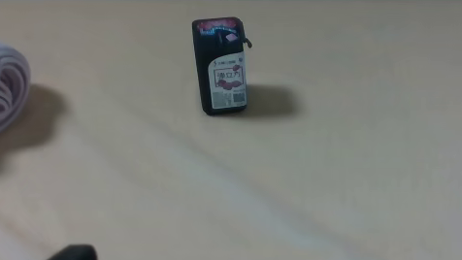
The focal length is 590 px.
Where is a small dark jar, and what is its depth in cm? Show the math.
Position in the image: (220, 65)
Edge pixels: (219, 19), (230, 111)
Apparent span = √((230 - 219)² + (111 - 19)²) = 93 px
Real span ≈ 8.5 cm
Depth = focal length · real span / apparent span = 590 · 8.5 / 93 = 53.9 cm
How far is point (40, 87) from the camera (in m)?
0.551
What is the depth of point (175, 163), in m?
0.493
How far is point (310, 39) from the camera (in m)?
0.630
